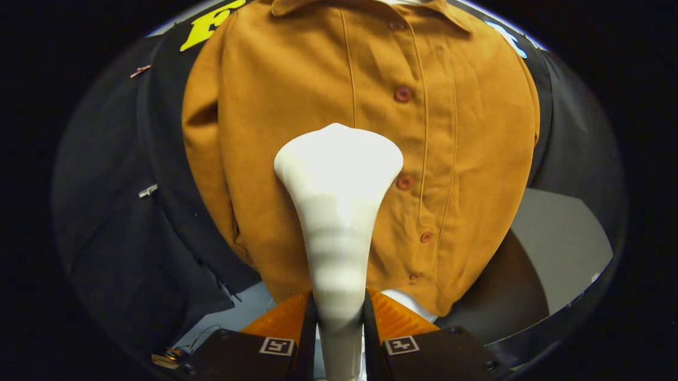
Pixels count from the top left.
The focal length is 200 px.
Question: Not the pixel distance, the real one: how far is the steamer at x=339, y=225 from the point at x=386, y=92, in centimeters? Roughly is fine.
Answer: 14 cm.

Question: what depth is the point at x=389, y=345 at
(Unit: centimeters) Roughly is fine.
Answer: 5 cm.

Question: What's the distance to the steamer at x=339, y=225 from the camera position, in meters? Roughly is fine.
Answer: 0.12 m.

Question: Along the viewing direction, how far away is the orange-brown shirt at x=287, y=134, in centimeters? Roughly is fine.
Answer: 17 cm.

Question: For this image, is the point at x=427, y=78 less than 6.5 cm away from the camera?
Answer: No.

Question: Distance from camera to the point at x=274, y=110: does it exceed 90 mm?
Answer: Yes.

